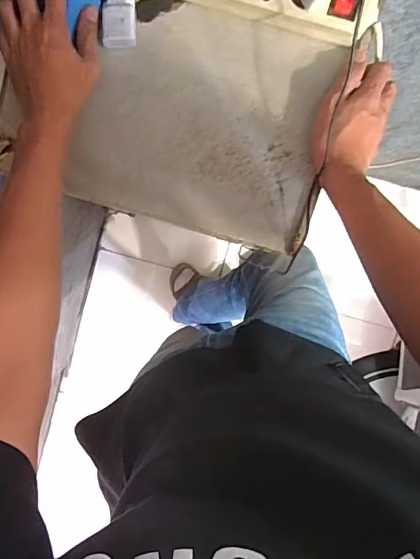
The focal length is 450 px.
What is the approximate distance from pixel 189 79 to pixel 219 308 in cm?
62.8

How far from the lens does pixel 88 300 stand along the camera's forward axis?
1432mm

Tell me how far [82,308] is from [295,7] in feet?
3.678

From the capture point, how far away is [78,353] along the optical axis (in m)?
1.449

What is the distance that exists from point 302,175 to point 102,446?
1.314ft

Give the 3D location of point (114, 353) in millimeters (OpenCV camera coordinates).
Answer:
(-316, 247, 1455)

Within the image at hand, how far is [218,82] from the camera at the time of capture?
524 millimetres

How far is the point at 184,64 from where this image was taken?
52.5 cm

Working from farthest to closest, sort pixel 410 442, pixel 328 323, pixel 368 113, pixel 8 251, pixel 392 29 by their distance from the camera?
pixel 328 323 > pixel 392 29 > pixel 368 113 > pixel 8 251 > pixel 410 442

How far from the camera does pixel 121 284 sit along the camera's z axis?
143.8 cm

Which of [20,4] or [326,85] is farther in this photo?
[326,85]

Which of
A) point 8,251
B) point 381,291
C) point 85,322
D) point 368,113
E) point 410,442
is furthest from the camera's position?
point 85,322

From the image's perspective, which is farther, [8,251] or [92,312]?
[92,312]

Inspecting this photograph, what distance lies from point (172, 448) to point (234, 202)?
0.293 m

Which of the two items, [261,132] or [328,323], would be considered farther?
[328,323]

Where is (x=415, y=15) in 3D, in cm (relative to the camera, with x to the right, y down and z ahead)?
(23.6, -30.6, 57.0)

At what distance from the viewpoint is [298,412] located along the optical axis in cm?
37.0

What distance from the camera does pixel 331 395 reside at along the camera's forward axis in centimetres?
40.9

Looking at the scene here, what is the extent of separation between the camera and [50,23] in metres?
0.456

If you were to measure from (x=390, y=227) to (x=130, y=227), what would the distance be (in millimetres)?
1049

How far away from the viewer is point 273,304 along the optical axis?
74.0 cm

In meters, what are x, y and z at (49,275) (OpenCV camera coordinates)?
(-0.144, -0.003, 0.392)

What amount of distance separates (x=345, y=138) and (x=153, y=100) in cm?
21.8
